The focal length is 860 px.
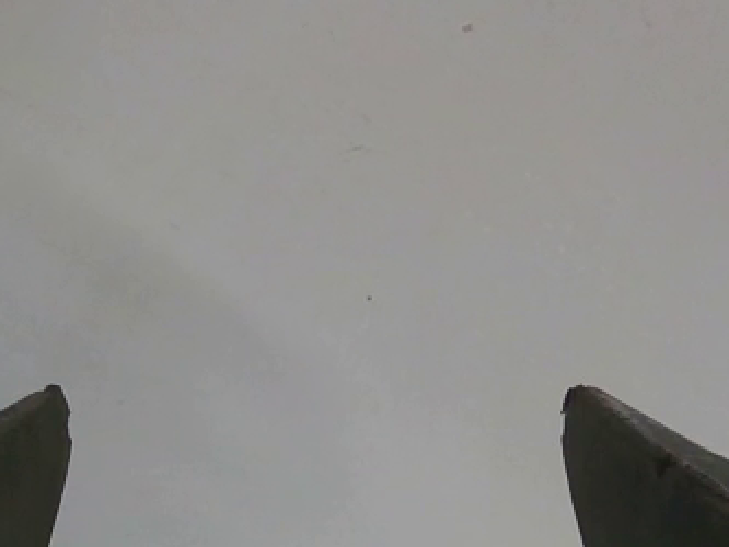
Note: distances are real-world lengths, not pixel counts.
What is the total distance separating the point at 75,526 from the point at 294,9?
0.728 feet

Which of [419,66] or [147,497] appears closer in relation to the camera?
[147,497]

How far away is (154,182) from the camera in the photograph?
0.335 meters

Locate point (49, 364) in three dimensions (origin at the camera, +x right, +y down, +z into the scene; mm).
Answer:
(-121, 35, 320)

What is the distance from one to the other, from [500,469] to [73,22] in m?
0.246

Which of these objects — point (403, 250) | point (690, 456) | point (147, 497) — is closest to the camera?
point (690, 456)

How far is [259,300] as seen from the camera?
0.335m

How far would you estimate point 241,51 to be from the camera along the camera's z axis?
1.139ft

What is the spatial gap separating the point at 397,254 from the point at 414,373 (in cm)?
4.8

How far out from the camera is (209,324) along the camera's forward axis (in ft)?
1.086

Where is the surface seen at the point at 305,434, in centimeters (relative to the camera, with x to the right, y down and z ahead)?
(-2.3, 6.3, 33.1)

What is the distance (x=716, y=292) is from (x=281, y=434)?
191 mm

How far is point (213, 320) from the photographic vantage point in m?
0.332

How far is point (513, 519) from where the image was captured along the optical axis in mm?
339

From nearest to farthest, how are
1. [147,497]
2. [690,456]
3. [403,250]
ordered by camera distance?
[690,456], [147,497], [403,250]

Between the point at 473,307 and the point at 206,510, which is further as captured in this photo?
the point at 473,307

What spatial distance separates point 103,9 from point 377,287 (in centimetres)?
15.6

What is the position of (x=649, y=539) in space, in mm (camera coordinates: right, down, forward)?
(37, 35, 112)

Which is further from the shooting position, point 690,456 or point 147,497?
point 147,497

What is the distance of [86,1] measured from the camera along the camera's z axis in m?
0.340

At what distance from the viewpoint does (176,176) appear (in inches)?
13.25

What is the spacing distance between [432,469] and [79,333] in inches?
5.80

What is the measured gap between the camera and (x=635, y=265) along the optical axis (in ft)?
1.184
